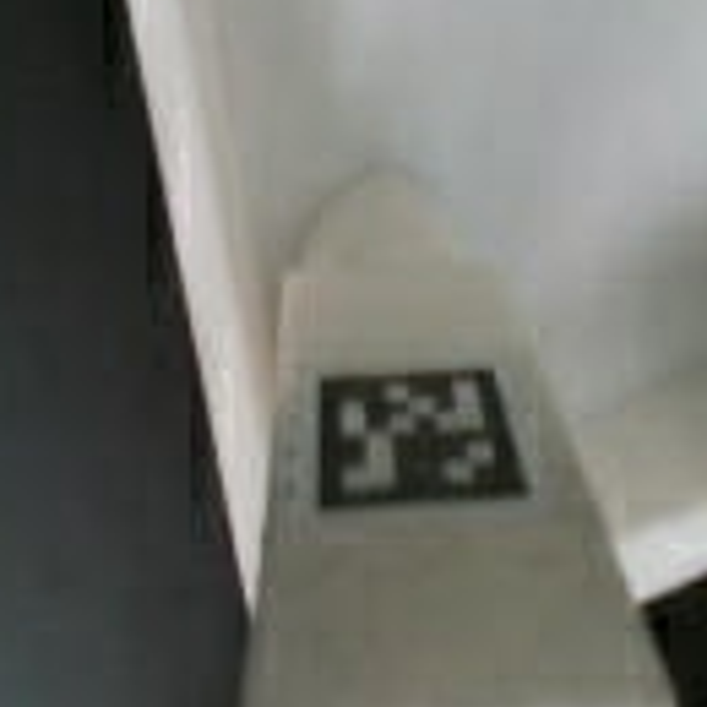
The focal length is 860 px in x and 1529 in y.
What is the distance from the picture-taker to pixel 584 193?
0.15m

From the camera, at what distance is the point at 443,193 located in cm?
14.5

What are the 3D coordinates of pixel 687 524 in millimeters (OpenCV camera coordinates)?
(50, 15, 128)

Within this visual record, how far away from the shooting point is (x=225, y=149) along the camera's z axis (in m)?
0.13

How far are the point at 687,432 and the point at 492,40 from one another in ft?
0.16

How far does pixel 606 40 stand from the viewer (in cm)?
14.1

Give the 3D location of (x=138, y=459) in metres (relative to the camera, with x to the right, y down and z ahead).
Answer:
(-0.038, 0.011, 0.155)

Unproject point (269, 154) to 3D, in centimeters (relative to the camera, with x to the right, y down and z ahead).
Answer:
(-1.4, -1.9, 14.3)

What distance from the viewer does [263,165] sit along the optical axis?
0.14 m

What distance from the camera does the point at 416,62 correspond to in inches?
5.53

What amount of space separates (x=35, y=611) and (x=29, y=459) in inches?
0.67

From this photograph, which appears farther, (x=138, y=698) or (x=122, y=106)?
(x=138, y=698)

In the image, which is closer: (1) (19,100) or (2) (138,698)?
(1) (19,100)

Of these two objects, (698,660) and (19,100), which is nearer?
(19,100)

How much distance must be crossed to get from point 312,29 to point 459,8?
24 millimetres

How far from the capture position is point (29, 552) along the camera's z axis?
6.19 inches

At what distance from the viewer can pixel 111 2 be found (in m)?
0.14

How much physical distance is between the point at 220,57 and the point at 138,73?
0.01m

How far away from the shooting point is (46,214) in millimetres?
146

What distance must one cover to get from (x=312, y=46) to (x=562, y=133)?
0.140ft

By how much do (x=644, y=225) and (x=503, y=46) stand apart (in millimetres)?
31
